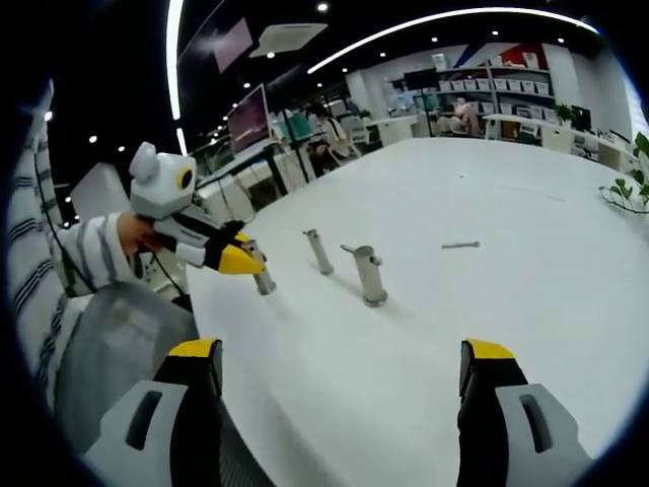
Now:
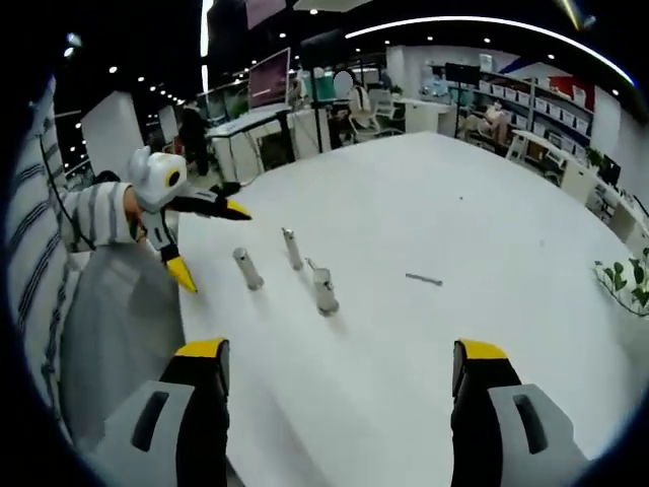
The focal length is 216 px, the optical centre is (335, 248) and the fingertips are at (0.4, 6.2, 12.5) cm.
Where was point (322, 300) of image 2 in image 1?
[369, 289]
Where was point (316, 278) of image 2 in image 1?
[359, 259]
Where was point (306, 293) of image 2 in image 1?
[345, 292]
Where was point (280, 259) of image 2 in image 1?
[306, 270]
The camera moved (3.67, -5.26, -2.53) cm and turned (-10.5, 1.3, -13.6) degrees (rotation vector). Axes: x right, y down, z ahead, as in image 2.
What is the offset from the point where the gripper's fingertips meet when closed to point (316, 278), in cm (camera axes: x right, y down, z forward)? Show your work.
In image 1: (359, 259)
Lens distortion: small
Without the rotation = (359, 259) rotated by (10.5, -1.3, 13.6) degrees = (356, 224)
Parallax in y = 224 - 278 = -54 px
Pixels from centre = 224 - 248 = -24 px
Depth = (focal length × move down - pixels from centre × move ahead) / parallax = (216 × (-5.26) - (-24) × (-2.53)) / (-54) = (-1136.16 - 60.72) / (-54) = -1196.88 / (-54) = 22.2 cm
Right of the camera = (x - centre x) × depth / focal length = (316 - 335) × 22.2 / 216 = -2.0 cm
Down from the camera = (y - centre y) × depth / focal length = (278 - 248) × 22.2 / 216 = 3.1 cm
Offset = (right, down, depth) - fingertips = (-2.0, 3.1, 22.2) - (0.4, 6.2, 12.5) = (-2.4, -3.1, 9.7) cm
Between the fingers? no
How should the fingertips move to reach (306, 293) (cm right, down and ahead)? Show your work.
In image 1: (345, 292)
Lens distortion: small
Without the rotation = (345, 292) rotated by (10.5, -1.3, 13.6) degrees = (334, 253)
Parallax in y = 253 - 293 = -40 px
Pixels from centre = 253 - 248 = 5 px
Depth = (focal length × move down - pixels from centre × move ahead) / parallax = (216 × (-5.26) - 5 × (-2.53)) / (-40) = (-1136.16 - (-12.65)) / (-40) = -1123.51 / (-40) = 28.1 cm
Right of the camera ≈ -3.8 cm
Down from the camera ≈ 6.1 cm
Offset = (right, down, depth) - fingertips = (-3.8, 6.1, 28.1) - (0.4, 6.2, 12.5) = (-4.2, -0.1, 15.6) cm
Between the fingers? no
